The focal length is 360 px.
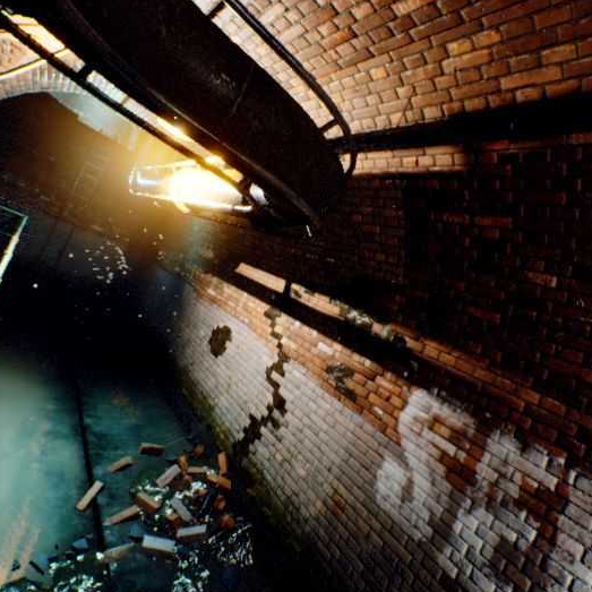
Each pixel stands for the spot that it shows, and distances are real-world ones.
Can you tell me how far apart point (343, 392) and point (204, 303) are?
4005mm

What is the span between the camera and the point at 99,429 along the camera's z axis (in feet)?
17.4

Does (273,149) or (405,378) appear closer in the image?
(273,149)

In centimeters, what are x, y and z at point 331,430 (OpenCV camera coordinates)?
(36, 142, 392)

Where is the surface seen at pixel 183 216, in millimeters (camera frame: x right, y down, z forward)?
(-3111, -2201, 9814)

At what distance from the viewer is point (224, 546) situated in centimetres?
390

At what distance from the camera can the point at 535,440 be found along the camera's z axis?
8.55ft

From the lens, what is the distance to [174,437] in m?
5.54

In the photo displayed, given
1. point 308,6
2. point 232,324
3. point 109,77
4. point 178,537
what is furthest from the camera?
point 232,324

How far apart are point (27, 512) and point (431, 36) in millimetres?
5340

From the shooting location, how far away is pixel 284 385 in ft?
15.3

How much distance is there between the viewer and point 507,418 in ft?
9.06

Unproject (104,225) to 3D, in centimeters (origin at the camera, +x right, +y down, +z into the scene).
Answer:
(-573, -211, 1053)

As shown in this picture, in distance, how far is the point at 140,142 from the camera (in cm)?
1947

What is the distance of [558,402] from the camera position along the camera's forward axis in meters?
2.54

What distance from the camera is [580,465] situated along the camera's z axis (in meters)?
2.41

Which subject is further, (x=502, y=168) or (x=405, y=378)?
(x=405, y=378)

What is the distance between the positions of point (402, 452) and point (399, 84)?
2.98 meters

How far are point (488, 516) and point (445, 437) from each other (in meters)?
0.57

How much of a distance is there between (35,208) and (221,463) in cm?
891

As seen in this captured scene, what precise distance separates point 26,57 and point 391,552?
228 inches

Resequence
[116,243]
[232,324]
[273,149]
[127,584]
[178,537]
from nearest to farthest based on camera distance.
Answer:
[273,149]
[127,584]
[178,537]
[232,324]
[116,243]

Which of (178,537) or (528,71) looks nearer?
(528,71)
